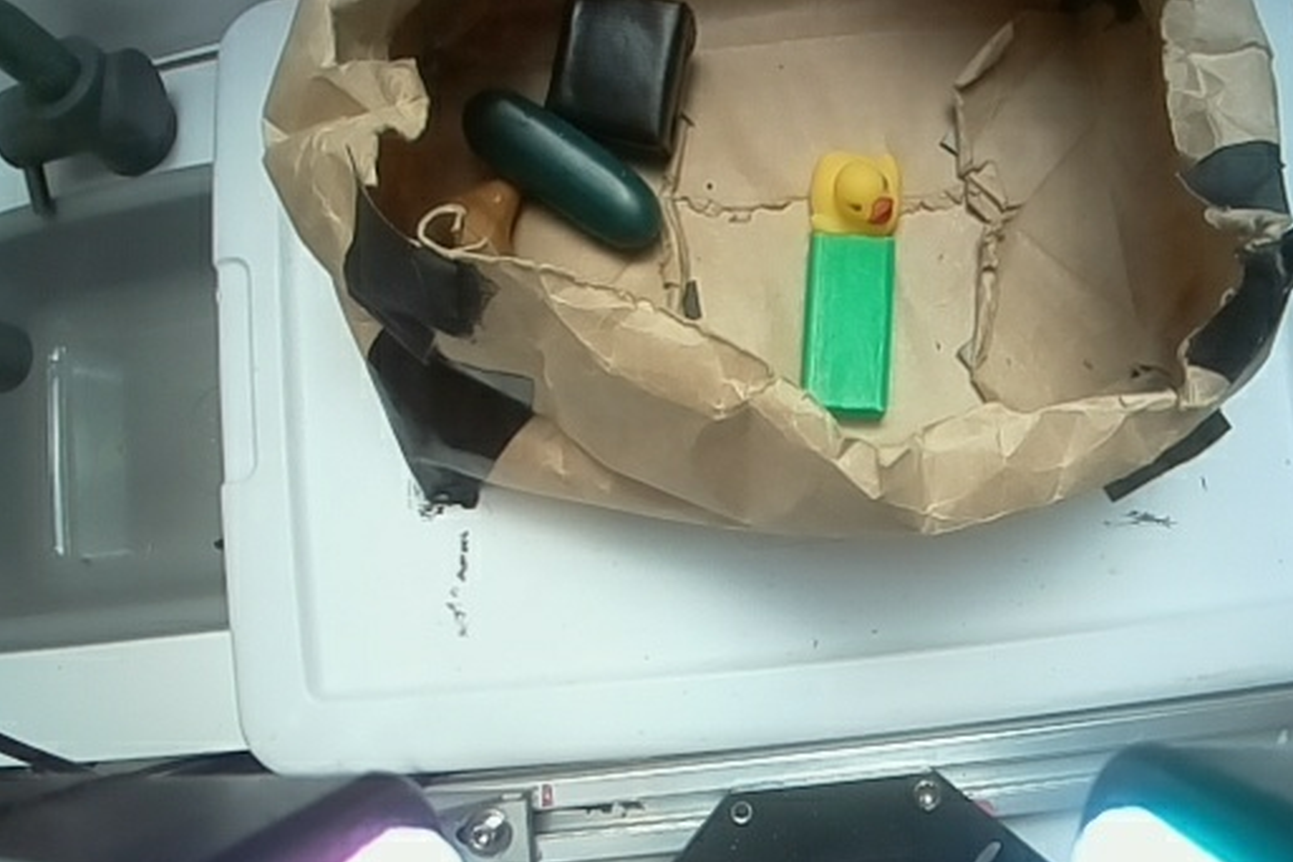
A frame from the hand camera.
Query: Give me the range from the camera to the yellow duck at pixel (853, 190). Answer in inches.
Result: The camera is 11 inches from the yellow duck at pixel (853, 190).
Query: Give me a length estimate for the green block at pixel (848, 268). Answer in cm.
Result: I make the green block at pixel (848, 268) about 6 centimetres.
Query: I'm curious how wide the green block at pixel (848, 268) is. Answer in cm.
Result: About 3 centimetres.
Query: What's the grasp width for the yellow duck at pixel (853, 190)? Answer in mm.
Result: About 30 millimetres, judging by the image.
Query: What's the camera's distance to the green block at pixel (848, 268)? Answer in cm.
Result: The green block at pixel (848, 268) sits about 28 centimetres away.
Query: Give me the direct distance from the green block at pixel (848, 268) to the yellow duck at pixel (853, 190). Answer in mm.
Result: Estimated: 25 millimetres.
